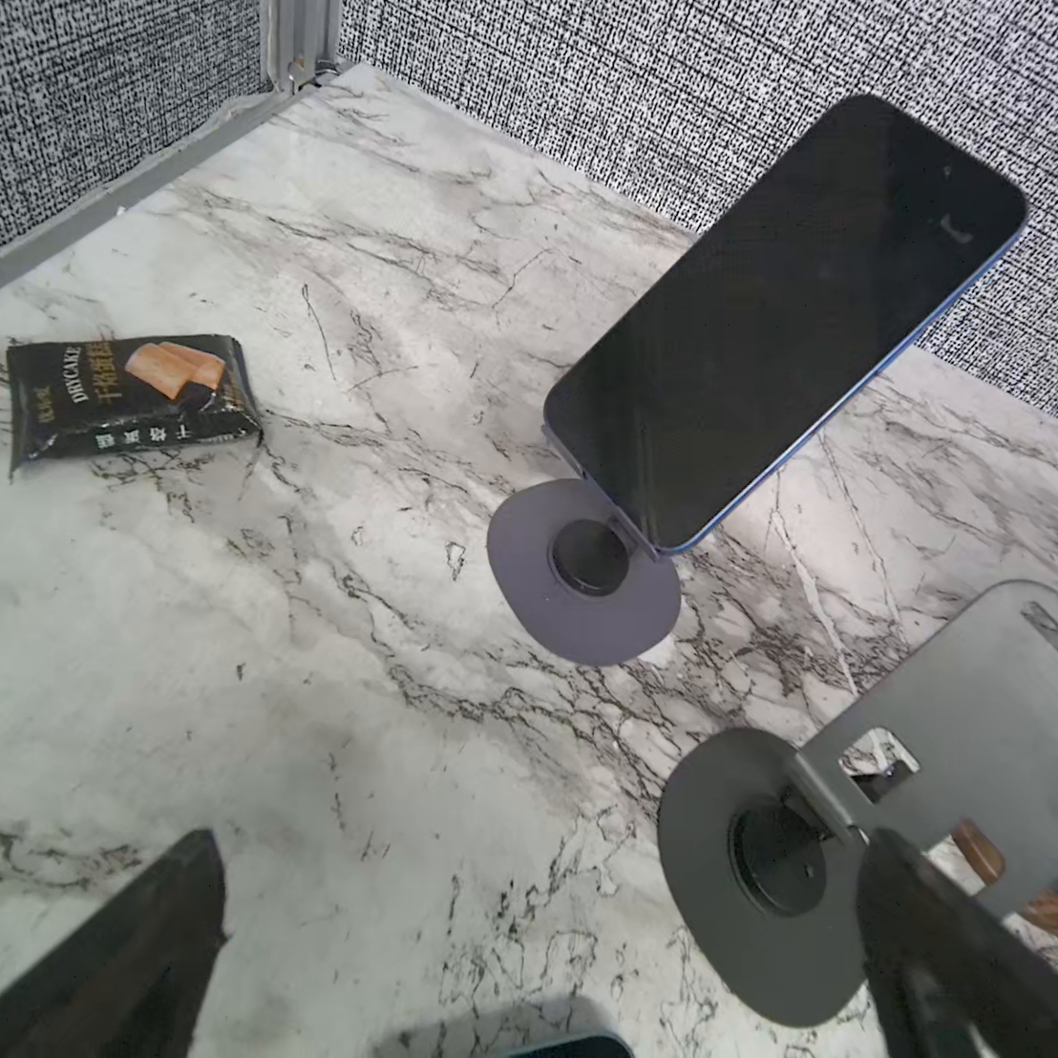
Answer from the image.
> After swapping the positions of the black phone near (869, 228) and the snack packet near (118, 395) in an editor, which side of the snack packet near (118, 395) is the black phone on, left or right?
left
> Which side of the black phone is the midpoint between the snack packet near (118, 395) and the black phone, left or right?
left
